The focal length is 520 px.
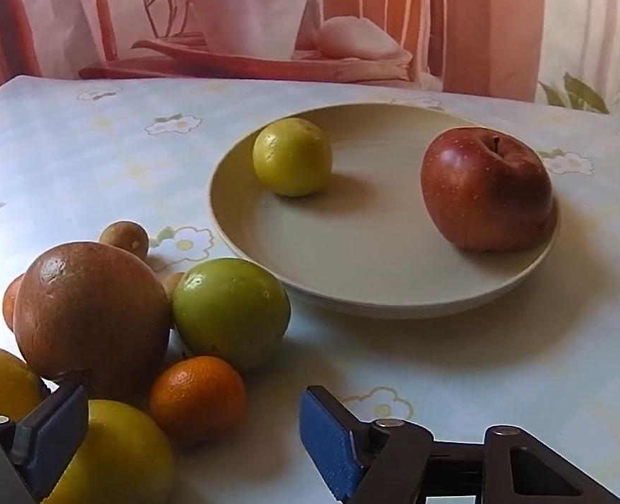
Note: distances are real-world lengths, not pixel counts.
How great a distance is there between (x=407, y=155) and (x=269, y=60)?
11.91 inches

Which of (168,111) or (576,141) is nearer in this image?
(576,141)

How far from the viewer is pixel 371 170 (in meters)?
0.33

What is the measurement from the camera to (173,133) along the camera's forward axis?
15.86 inches

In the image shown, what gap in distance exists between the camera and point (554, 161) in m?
0.35

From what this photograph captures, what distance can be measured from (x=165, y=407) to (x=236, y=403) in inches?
1.01

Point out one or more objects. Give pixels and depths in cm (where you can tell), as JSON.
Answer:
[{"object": "green apple", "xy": [231, 313], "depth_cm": 19.7}, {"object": "beige plate", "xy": [362, 267], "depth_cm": 26.6}, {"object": "yellow-green lime", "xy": [293, 157], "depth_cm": 29.4}, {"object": "large brown-skinned orange", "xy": [92, 320], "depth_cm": 17.8}, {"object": "small brown kiwi", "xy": [126, 239]}, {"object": "bench", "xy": [540, 381], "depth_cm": 21.4}]

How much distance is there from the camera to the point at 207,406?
0.18m

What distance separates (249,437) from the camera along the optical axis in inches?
7.83

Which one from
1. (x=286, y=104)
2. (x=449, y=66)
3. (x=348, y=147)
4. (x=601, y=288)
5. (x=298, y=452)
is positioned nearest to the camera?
(x=298, y=452)

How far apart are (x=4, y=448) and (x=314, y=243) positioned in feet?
0.70

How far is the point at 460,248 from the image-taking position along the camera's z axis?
10.87 inches

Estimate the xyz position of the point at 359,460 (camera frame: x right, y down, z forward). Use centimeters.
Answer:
(1.0, 3.7, 9.1)

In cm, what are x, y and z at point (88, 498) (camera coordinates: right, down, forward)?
(-6.7, 7.8, 14.4)

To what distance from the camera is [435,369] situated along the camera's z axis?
0.730 feet

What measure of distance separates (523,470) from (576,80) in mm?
561

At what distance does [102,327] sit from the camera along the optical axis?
179mm

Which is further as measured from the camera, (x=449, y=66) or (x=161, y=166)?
(x=449, y=66)
